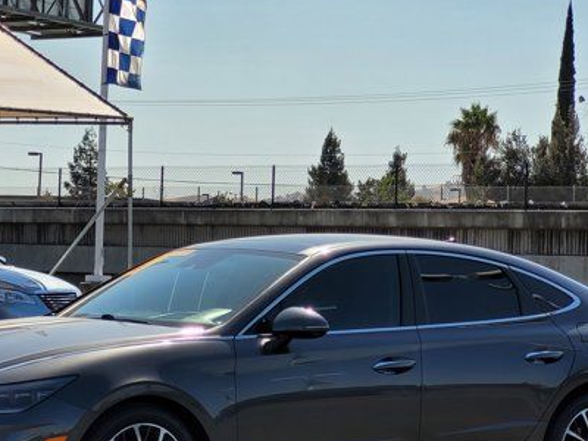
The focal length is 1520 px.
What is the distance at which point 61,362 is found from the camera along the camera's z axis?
23.0ft

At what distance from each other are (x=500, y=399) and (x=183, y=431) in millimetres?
1945

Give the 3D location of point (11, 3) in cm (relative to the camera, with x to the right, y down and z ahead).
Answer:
(-729, -559, 3901)

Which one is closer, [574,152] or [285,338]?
[285,338]

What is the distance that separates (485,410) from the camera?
8.21 metres

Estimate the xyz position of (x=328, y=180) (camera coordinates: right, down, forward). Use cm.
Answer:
(87, -102, 3839)

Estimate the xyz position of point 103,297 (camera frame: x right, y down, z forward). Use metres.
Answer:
(-1.06, 0.43, 8.46)

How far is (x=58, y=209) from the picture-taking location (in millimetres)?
29306

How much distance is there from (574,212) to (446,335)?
58.2 feet

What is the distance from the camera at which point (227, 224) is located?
28.4 metres

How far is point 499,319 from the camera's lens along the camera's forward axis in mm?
8487

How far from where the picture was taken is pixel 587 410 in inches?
340

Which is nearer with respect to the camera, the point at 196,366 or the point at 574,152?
the point at 196,366

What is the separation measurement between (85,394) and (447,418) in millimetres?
2111

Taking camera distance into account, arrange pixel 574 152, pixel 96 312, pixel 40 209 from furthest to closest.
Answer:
pixel 574 152
pixel 40 209
pixel 96 312

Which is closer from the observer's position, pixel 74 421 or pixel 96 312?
pixel 74 421

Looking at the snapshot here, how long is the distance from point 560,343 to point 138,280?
2.39 meters

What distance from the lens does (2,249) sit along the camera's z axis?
2985 cm

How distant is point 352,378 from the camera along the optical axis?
7755 mm

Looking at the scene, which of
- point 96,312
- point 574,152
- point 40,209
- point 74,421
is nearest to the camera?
point 74,421

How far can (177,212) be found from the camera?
1126 inches

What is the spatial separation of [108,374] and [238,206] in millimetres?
24660

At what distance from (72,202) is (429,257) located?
25.6 m
